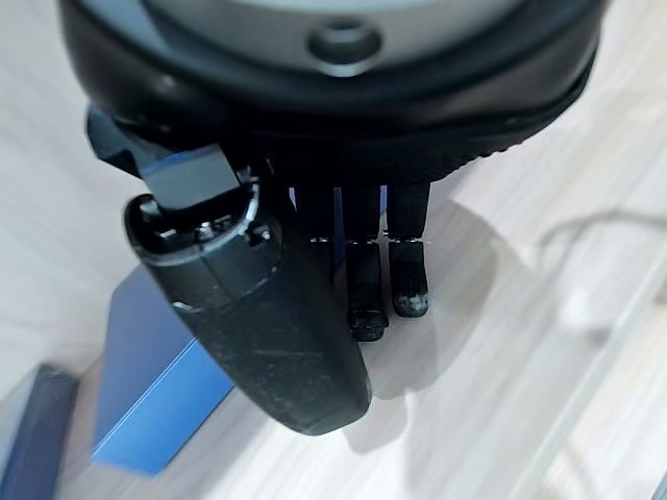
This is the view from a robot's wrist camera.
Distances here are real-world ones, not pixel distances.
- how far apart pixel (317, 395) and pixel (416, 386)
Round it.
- Roughly 0.05 m in a straight line.
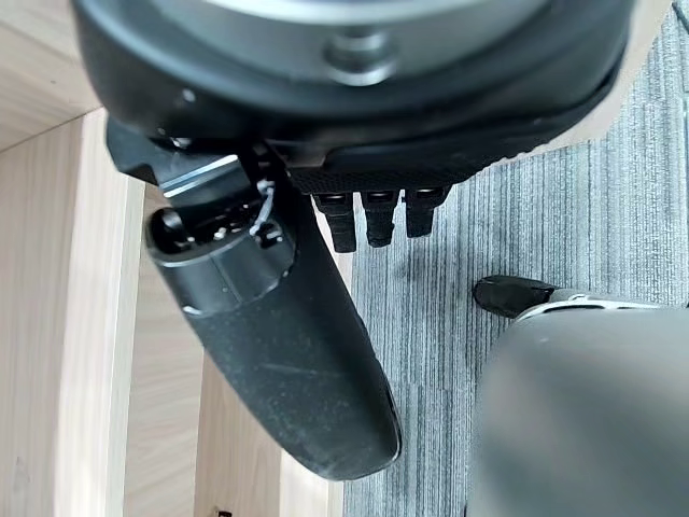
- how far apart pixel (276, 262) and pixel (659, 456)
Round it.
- Roughly 0.14 m in a straight line.
